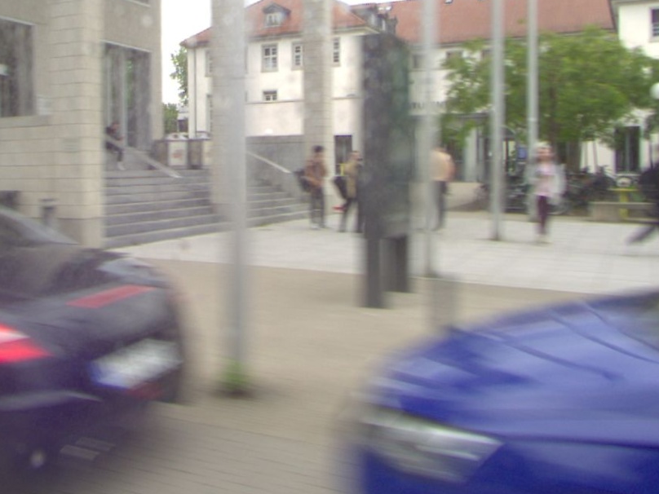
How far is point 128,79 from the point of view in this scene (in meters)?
23.3

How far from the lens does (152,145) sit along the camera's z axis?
76.9 feet

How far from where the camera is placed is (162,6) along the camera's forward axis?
23.6 meters

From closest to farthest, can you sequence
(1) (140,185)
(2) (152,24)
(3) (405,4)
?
(1) (140,185)
(2) (152,24)
(3) (405,4)

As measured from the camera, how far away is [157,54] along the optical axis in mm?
23499

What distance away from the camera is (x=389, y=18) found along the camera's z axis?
2757 inches

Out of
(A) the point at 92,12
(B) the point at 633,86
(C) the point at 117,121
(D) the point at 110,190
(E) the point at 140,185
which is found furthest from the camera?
(B) the point at 633,86

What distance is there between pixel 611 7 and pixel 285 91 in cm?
2247

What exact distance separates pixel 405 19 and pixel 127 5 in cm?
5658

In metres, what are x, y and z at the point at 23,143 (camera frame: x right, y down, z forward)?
(-4.80, -1.54, 11.94)

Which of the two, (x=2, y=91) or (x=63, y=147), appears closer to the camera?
(x=63, y=147)

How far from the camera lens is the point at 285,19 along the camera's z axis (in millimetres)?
63059

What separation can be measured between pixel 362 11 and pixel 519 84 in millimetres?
43402

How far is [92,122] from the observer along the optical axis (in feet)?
38.5

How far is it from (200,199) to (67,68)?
6.26m

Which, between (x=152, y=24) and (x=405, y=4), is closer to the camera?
(x=152, y=24)

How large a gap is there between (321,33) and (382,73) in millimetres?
14274

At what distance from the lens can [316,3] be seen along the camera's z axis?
70.5ft

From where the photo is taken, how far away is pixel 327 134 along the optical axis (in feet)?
71.5

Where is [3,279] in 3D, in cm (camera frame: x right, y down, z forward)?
(-147, 16, 347)

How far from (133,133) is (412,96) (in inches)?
648

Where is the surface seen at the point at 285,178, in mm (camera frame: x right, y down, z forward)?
(-1218, -1801, 22147)

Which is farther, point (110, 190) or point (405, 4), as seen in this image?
point (405, 4)
